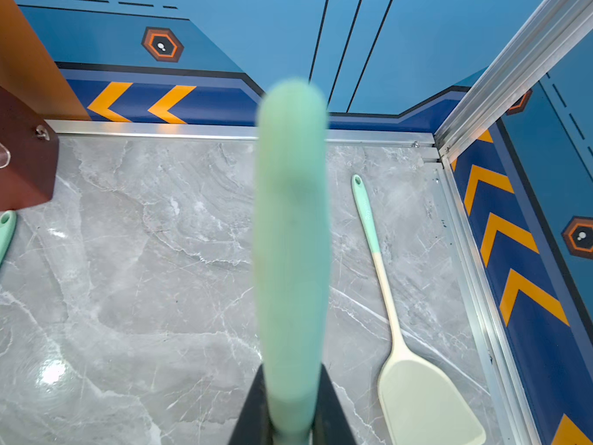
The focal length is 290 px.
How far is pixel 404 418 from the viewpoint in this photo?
317 millimetres

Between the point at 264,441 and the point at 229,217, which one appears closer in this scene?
the point at 264,441

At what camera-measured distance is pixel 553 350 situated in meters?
0.37

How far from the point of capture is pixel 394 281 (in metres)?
0.39

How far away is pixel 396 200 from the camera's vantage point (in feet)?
1.45

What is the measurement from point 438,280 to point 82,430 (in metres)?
0.43

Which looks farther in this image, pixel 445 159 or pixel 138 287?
pixel 445 159

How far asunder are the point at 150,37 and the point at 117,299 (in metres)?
0.29

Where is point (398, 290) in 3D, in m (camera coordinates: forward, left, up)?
(0.389, -0.134, -0.083)

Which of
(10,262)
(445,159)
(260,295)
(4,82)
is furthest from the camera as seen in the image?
(445,159)

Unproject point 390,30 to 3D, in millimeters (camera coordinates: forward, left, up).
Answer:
(354, -115, 221)

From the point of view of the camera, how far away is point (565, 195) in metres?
0.35

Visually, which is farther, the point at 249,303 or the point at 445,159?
the point at 445,159

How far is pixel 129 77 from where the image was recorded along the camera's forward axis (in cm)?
37.7

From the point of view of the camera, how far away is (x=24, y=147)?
1.074 feet

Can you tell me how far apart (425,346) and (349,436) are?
349 millimetres

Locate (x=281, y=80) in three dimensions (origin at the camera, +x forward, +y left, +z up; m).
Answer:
(0.404, 0.021, 0.187)

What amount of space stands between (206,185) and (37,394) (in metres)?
0.27

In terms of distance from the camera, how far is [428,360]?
363 mm

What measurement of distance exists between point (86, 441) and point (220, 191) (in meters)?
0.28

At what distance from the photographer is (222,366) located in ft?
1.06

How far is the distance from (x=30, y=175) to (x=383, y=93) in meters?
0.47

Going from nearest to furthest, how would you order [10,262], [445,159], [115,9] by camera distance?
[115,9], [10,262], [445,159]
